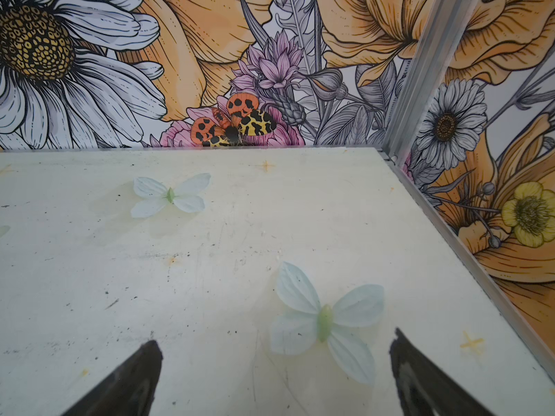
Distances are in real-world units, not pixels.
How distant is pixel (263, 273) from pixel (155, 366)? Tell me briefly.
The distance from pixel (155, 366) to pixel (263, 273) is 150 mm.
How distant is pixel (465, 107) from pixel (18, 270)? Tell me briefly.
The distance from pixel (18, 270) to pixel (465, 107) is 558 mm.
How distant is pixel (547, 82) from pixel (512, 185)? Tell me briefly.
The distance from pixel (512, 185) to pixel (547, 82) is 99 mm.
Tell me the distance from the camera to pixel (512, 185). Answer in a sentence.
In this image, the depth of pixel (512, 185) is roughly 273 mm.
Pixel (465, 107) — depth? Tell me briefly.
Pixel (465, 107) sits 332 mm from the camera.
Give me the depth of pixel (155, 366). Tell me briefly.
The range from the camera to pixel (155, 366) is 85 mm.
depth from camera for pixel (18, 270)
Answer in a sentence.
Seen from the camera, pixel (18, 270) lies at a depth of 221 mm.
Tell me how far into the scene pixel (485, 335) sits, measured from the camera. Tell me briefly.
Pixel (485, 335) sits 198 mm from the camera.
